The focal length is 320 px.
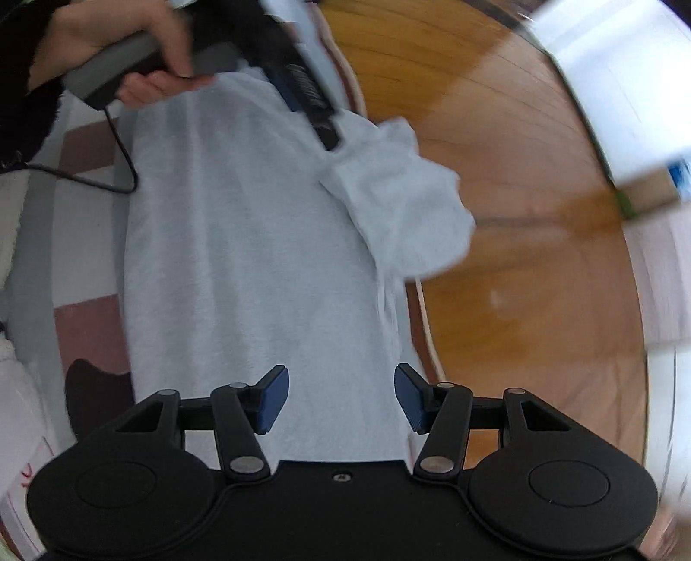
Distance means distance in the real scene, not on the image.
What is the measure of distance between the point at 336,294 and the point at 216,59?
0.242 m

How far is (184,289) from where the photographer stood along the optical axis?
263 mm

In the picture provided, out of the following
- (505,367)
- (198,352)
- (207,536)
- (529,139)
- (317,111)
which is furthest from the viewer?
(529,139)

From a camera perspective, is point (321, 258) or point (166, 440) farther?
point (321, 258)

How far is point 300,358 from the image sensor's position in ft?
0.977

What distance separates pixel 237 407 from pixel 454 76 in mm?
704

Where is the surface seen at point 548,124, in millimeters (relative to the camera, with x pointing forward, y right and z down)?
(647, 575, -485)

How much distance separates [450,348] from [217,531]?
37.3 centimetres

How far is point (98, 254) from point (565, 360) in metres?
0.703

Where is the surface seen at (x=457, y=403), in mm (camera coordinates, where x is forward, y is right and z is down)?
(82, 33, 29)

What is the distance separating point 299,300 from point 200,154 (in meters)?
0.187

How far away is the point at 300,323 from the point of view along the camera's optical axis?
30.6 centimetres

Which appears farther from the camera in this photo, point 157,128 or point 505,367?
point 505,367

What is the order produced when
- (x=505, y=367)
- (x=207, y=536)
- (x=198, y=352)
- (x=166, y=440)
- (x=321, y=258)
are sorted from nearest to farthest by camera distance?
(x=207, y=536)
(x=166, y=440)
(x=198, y=352)
(x=321, y=258)
(x=505, y=367)

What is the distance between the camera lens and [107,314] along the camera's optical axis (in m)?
0.233

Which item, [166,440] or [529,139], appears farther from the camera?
[529,139]

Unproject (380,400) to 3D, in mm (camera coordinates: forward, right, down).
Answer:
(321, 42, 104)

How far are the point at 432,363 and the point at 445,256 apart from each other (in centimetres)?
13.1

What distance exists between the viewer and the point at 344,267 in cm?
33.4

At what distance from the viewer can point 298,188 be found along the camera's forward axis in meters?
0.328

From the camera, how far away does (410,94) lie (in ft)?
1.456

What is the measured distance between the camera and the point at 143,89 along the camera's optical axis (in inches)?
6.44

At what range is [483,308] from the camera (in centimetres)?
40.9
